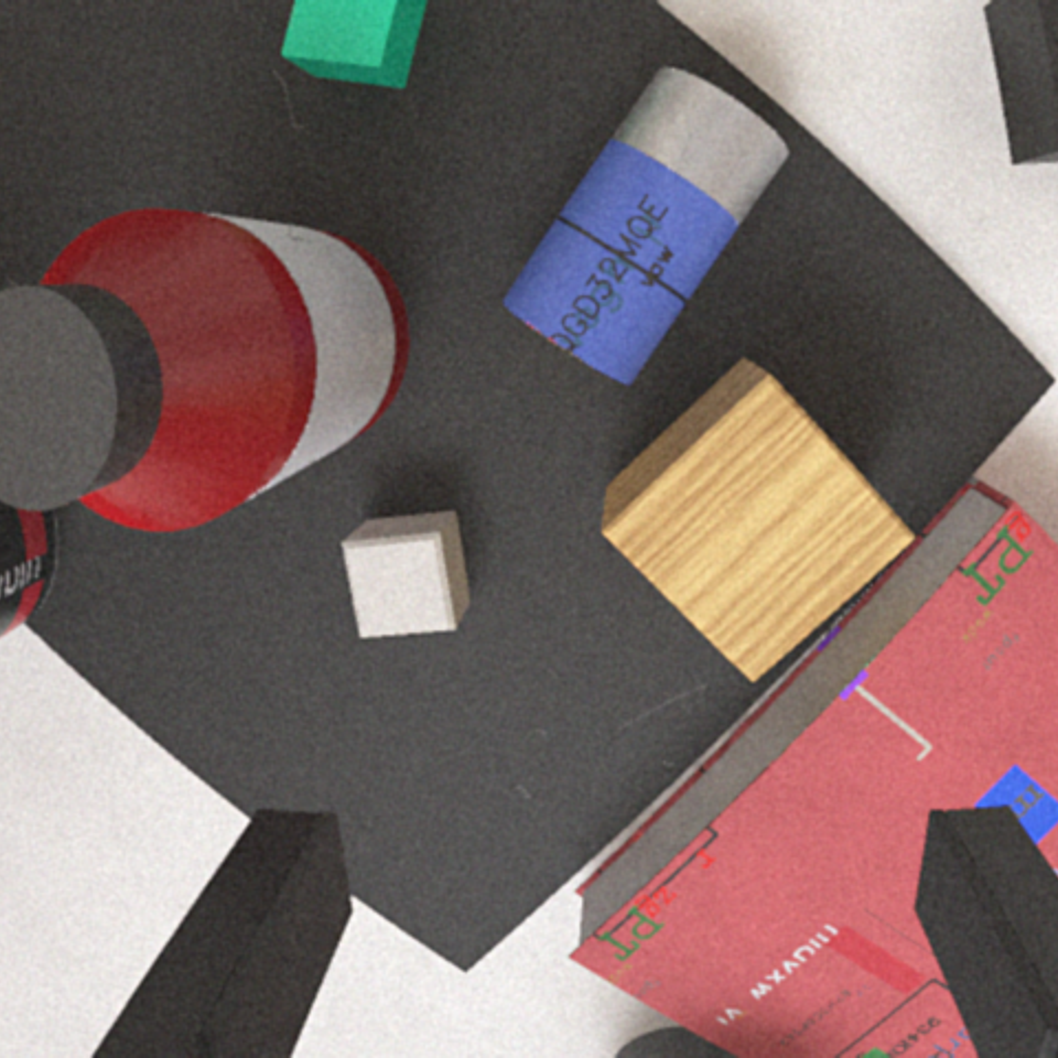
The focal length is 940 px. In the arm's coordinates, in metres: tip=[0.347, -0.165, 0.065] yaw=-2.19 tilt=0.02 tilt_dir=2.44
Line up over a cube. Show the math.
Cube: pixel (750, 519)
Going straight down, the gripper lands at: (632, 566)
Gap right in the picture: about 0.023 m
Gap up in the picture: about 0.023 m
Picture right, in the arm's axes = (cos(yaw), sin(yaw)) = (cos(-2.19), sin(-2.19)) = (-0.580, -0.814)
Picture up, in the arm's axes = (-sin(yaw), cos(yaw)) = (0.814, -0.580)
Move = gap right * picture right + gap up * picture up = 0.023 * (-0.580, -0.814) + 0.023 * (0.814, -0.580) = (0.005, -0.032) m
Goal = tip + move = (0.347, -0.165) + (0.005, -0.032) = (0.352, -0.197) m
Length of the move = sqrt(0.005^2 + (-0.032)^2) = 0.032 m
Lined up before the move (within 0.02 m)? 0.032 >= 0.02, so no
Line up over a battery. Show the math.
Battery: pixel (646, 223)
Going straight down, the gripper lands at: (632, 566)
Gap right in the picture: about 0.003 m
Gap up in the picture: about 0.079 m
Picture right, in the arm's axes = (cos(yaw), sin(yaw)) = (cos(-2.19), sin(-2.19)) = (-0.580, -0.814)
Picture up, in the arm's axes = (-sin(yaw), cos(yaw)) = (0.814, -0.580)
Move = gap right * picture right + gap up * picture up = 0.003 * (-0.580, -0.814) + 0.079 * (0.814, -0.580) = (0.063, -0.048) m
Goal = tip + move = (0.347, -0.165) + (0.063, -0.048) = (0.410, -0.213) m
Length of the move = sqrt(0.063^2 + (-0.048)^2) = 0.079 m
Lined up before the move (within 0.02 m)? 0.079 >= 0.02, so no
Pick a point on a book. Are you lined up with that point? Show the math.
Book: pixel (962, 717)
Going straight down, the gripper lands at: (632, 566)
Gap right in the picture: about 0.078 m
Gap up in the picture: about -0.029 m
Picture right, in the arm's axes = (cos(yaw), sin(yaw)) = (cos(-2.19), sin(-2.19)) = (-0.580, -0.814)
Picture up, in the arm's axes = (-sin(yaw), cos(yaw)) = (0.814, -0.580)
Move = gap right * picture right + gap up * picture up = 0.078 * (-0.580, -0.814) + (-0.029) * (0.814, -0.580) = (-0.069, -0.047) m
Goal = tip + move = (0.347, -0.165) + (-0.069, -0.047) = (0.278, -0.212) m
Length of the move = sqrt((-0.069)^2 + (-0.047)^2) = 0.083 m
Lined up (within 0.02 m)? 0.083 >= 0.02, so no
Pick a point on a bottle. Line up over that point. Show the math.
Bottle: pixel (175, 366)
Going straight down, the gripper lands at: (632, 566)
Gap right in the picture: about -0.065 m
Gap up in the picture: about 0.058 m
Picture right, in the arm's axes = (cos(yaw), sin(yaw)) = (cos(-2.19), sin(-2.19)) = (-0.580, -0.814)
Picture up, in the arm's axes = (-sin(yaw), cos(yaw)) = (0.814, -0.580)
Move = gap right * picture right + gap up * picture up = -0.065 * (-0.580, -0.814) + 0.058 * (0.814, -0.580) = (0.085, 0.019) m
Goal = tip + move = (0.347, -0.165) + (0.085, 0.019) = (0.432, -0.146) m
Length of the move = sqrt(0.085^2 + 0.019^2) = 0.087 m
Lined up before the move (within 0.02 m)? 0.087 >= 0.02, so no
